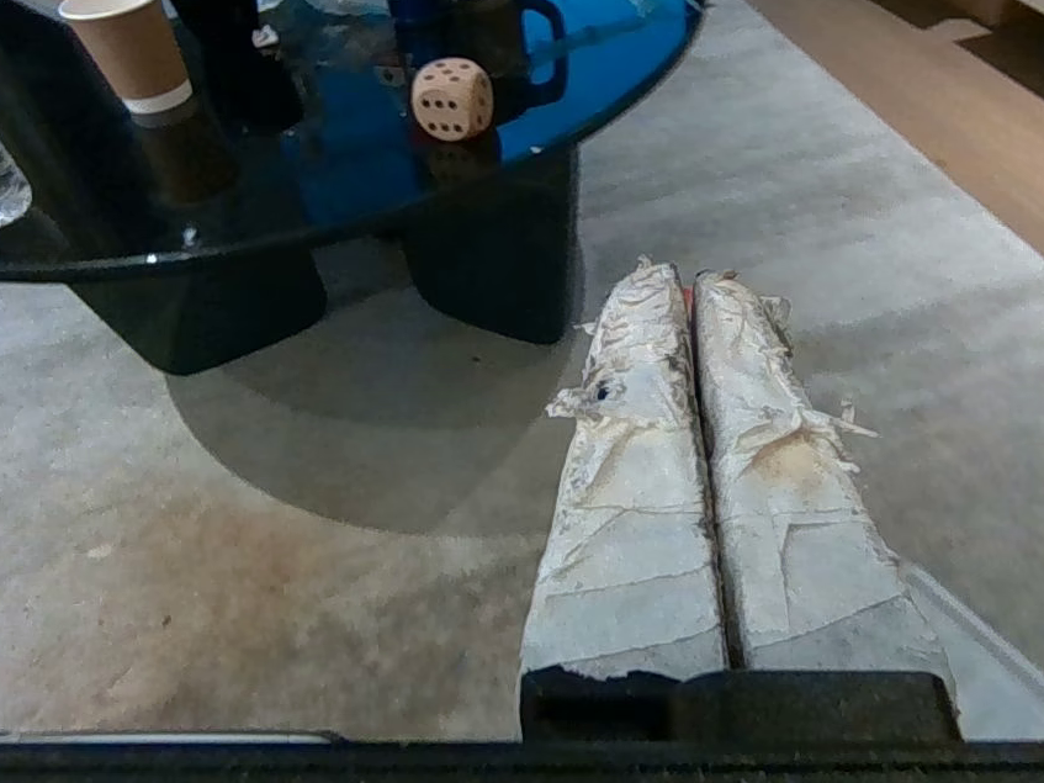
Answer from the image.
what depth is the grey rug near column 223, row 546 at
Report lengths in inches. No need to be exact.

about 35 in

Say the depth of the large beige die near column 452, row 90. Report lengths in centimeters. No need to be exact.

about 62 cm

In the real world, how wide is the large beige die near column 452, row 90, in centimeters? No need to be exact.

about 6 cm

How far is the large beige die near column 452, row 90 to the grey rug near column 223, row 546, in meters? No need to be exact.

about 0.58 m

